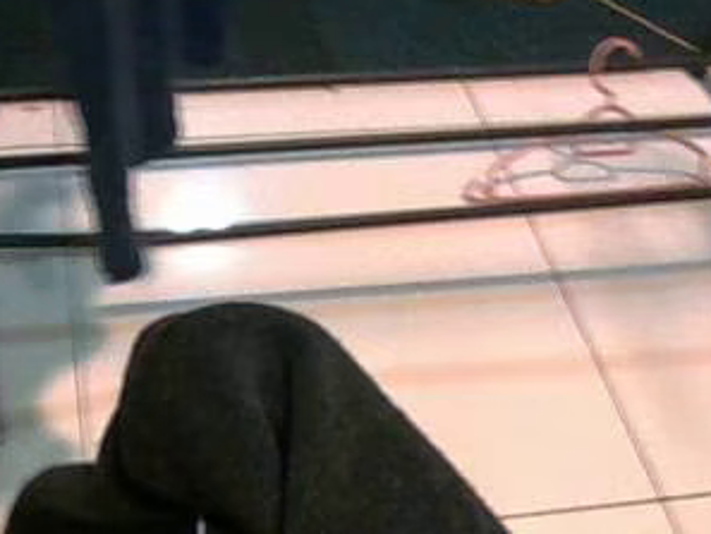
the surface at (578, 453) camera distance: 0.954 metres.
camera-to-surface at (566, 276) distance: 1.104 metres.
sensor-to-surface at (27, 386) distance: 0.879 metres.
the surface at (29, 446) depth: 0.840 metres.
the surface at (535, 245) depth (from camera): 1.127 metres.
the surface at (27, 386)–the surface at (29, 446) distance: 0.065 metres.
